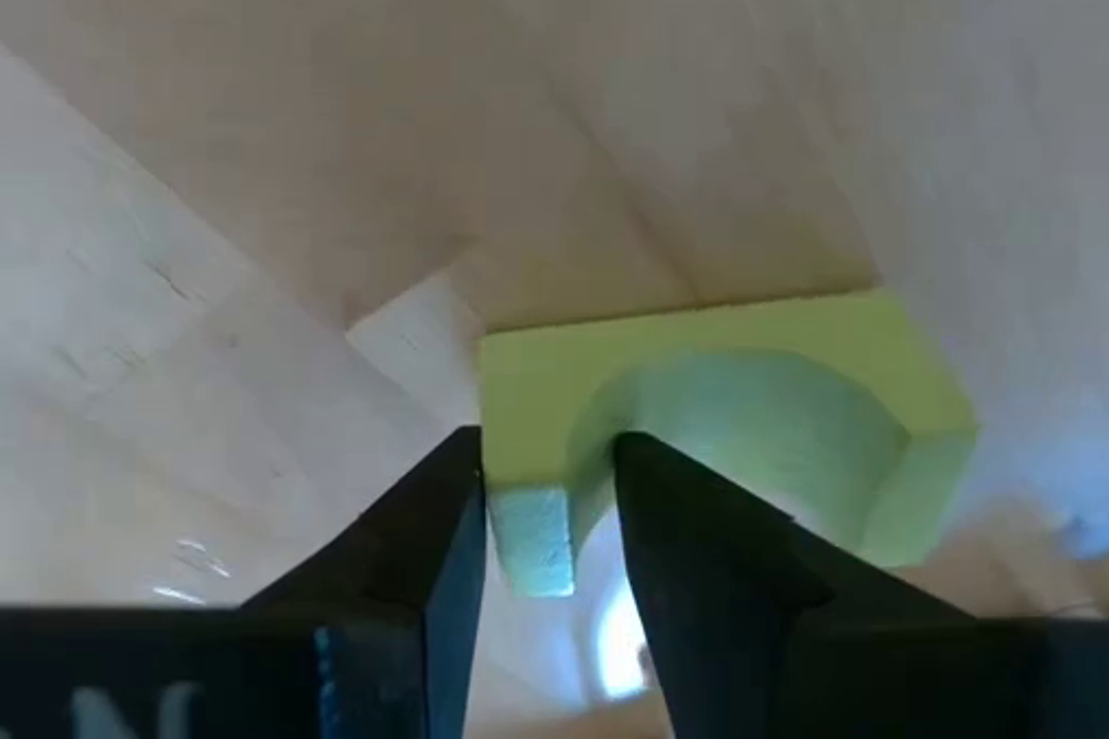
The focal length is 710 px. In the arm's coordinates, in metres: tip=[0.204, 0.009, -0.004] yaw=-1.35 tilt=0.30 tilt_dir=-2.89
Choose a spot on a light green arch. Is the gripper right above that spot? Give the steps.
Light green arch: at (727, 444)
Where the gripper would land: (555, 463)
Offset right in the picture ≈ 0.026 m
Offset up in the picture ≈ 0.002 m
Picture right, in the arm's axes = (cos(yaw), sin(yaw)) = (cos(-1.35), sin(-1.35)) = (0.219, -0.976)
Picture up, in the arm's axes = (-sin(yaw), cos(yaw)) = (0.976, 0.219)
Move = offset right · picture right + offset up · picture up = 0.026 · (0.219, -0.976) + 0.002 · (0.976, 0.219) = (0.008, -0.025) m
Goal = tip + move = (0.204, 0.009) + (0.008, -0.025) = (0.212, -0.016) m
Distance to move = √(0.008² + (-0.025)²) = 0.026 m
Lined up (within 0.02 m)? 0.026 ≥ 0.02, so no
